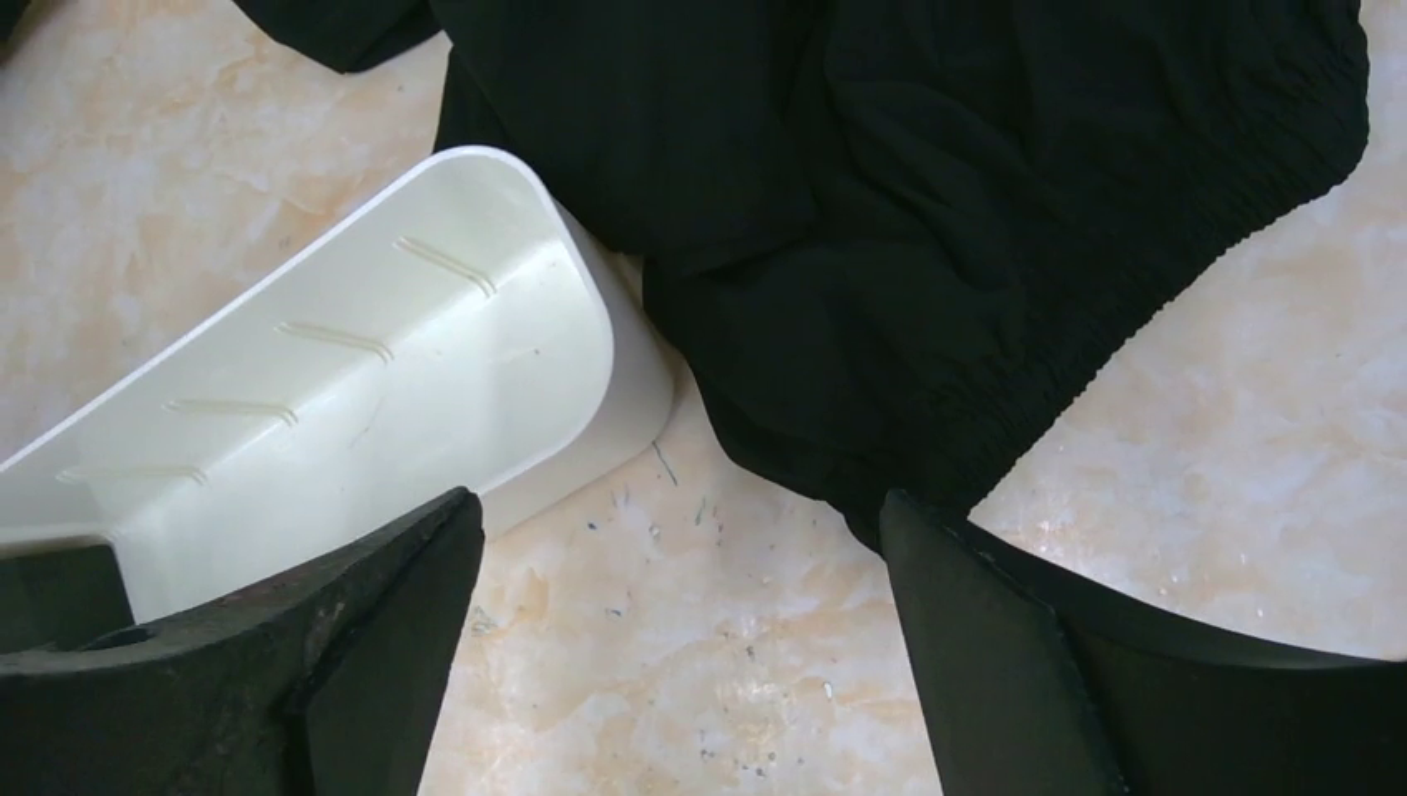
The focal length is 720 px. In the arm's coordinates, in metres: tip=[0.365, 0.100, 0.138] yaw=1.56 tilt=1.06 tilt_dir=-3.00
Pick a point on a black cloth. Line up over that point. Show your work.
Black cloth: at (921, 186)
Going straight down, the gripper lands at: (774, 511)
Gap right in the image ≈ 0.055 m
Gap up in the image ≈ 0.101 m
Image right, in the arm's axes = (cos(yaw), sin(yaw)) = (cos(1.56), sin(1.56)) = (0.011, 1.000)
Image up, in the arm's axes = (-sin(yaw), cos(yaw)) = (-1.000, 0.011)
Move = gap right · image right + gap up · image up = 0.055 · (0.011, 1.000) + 0.101 · (-1.000, 0.011) = (-0.100, 0.056) m
Target = tip + move = (0.365, 0.100) + (-0.100, 0.056) = (0.265, 0.156) m
Length of the move = √((-0.100)² + 0.056²) = 0.115 m
Lined up to begin with (within 0.02 m)? 0.115 ≥ 0.02, so no
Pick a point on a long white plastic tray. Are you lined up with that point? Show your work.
Long white plastic tray: at (432, 360)
Going straight down, the gripper lands at: (774, 511)
Gap right in the image ≈ -0.144 m
Gap up in the image ≈ 0.062 m
Image right, in the arm's axes = (cos(yaw), sin(yaw)) = (cos(1.56), sin(1.56)) = (0.011, 1.000)
Image up, in the arm's axes = (-sin(yaw), cos(yaw)) = (-1.000, 0.011)
Move = gap right · image right + gap up · image up = -0.144 · (0.011, 1.000) + 0.062 · (-1.000, 0.011) = (-0.064, -0.143) m
Target = tip + move = (0.365, 0.100) + (-0.064, -0.143) = (0.301, -0.043) m
Length of the move = √((-0.064)² + (-0.143)²) = 0.157 m
Lined up (within 0.02 m)? 0.157 ≥ 0.02, so no
